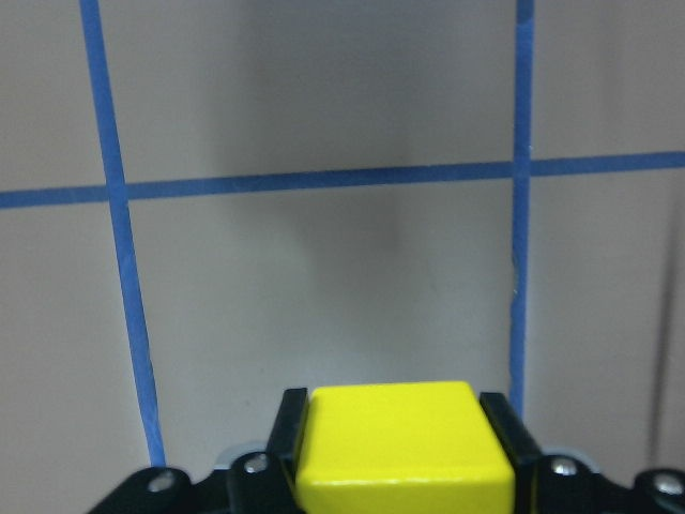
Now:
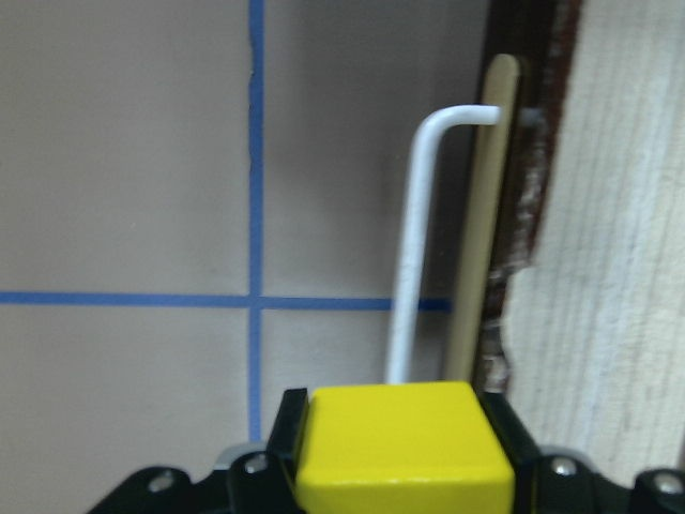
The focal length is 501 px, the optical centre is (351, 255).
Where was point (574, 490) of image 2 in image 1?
on the gripper
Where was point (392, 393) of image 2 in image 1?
moved
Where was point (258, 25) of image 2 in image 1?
[521, 245]
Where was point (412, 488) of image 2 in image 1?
moved
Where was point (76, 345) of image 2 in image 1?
out of view
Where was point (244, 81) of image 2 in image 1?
[506, 302]
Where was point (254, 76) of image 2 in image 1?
[516, 295]
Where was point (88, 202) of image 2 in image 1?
hidden
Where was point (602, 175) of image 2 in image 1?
out of view
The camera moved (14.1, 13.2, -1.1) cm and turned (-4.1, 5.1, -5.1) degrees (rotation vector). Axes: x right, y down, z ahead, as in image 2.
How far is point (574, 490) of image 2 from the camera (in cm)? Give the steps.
In image 1: it moves with the camera, so can't triangulate
Estimated depth ≈ 9.7 cm
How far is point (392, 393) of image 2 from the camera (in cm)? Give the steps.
In image 1: it moved, so can't triangulate
Estimated depth ≈ 14.8 cm
